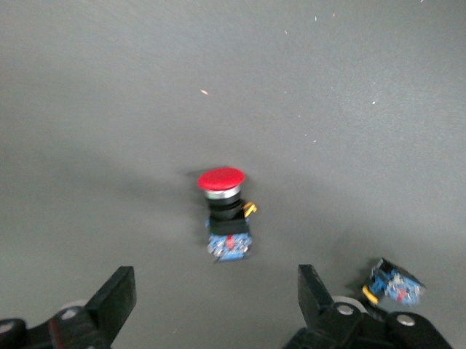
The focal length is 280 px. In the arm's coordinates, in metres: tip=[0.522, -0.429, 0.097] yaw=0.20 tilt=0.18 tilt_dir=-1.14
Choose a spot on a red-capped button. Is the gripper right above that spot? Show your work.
Red-capped button: pixel (223, 211)
Where the gripper would land: (219, 230)
Offset right in the picture ≈ 0.004 m
Offset up in the picture ≈ 0.018 m
Picture right, in the arm's axes = (cos(yaw), sin(yaw)) = (cos(0.20), sin(0.20)) = (0.980, 0.199)
Picture up, in the arm's axes = (-sin(yaw), cos(yaw)) = (-0.199, 0.980)
Move = offset right · picture right + offset up · picture up = 0.004 · (0.980, 0.199) + 0.018 · (-0.199, 0.980) = (0.000, 0.018) m
Goal = tip + move = (0.522, -0.429) + (0.000, 0.018) = (0.522, -0.411) m
Length of the move = √(0.000² + 0.018²) = 0.018 m
Lined up (within 0.02 m)? 0.018 < 0.02, so yes
